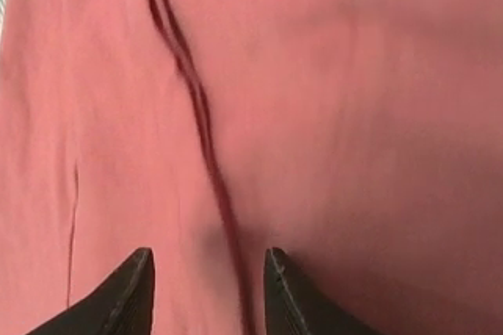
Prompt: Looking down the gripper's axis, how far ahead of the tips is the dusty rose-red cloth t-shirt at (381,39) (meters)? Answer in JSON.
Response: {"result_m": 0.024}

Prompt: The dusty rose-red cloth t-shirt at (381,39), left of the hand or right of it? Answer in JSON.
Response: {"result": "right"}

